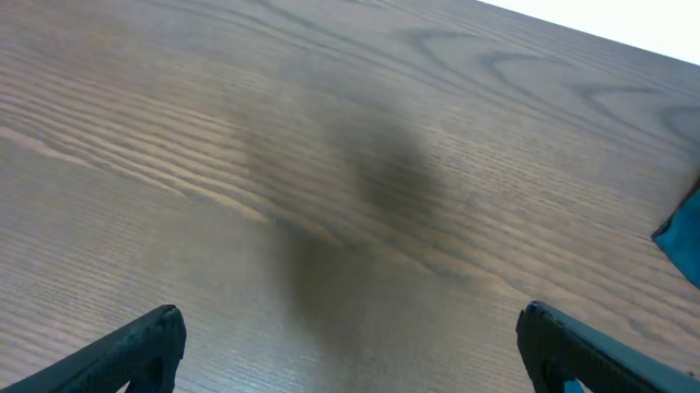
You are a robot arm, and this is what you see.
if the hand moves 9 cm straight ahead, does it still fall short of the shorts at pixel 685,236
Yes
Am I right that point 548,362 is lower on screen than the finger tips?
Yes
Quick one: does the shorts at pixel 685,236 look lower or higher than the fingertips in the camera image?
Higher
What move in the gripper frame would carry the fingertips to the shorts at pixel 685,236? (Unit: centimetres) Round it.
31 cm right; 10 cm down; 21 cm forward
